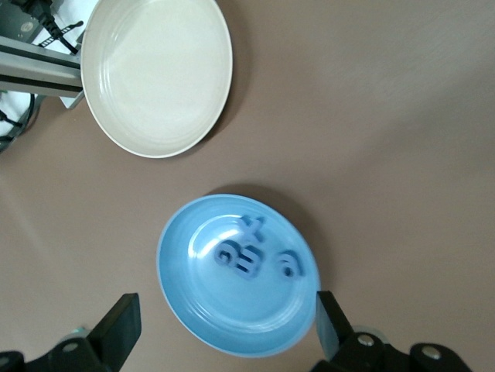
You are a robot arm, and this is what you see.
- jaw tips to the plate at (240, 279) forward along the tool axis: 6.5 in
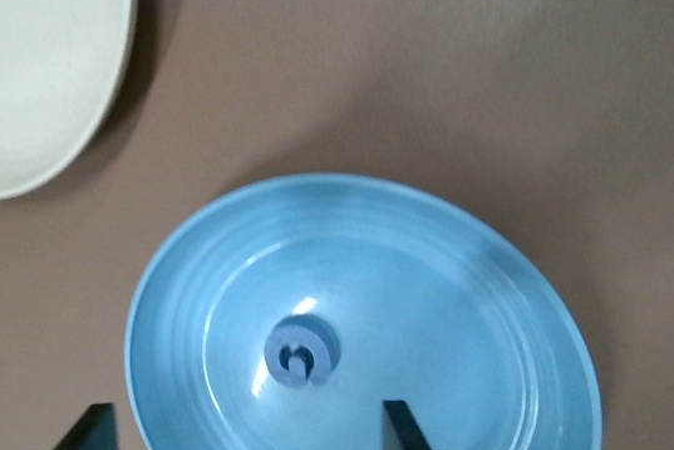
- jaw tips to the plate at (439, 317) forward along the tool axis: 1.2 in
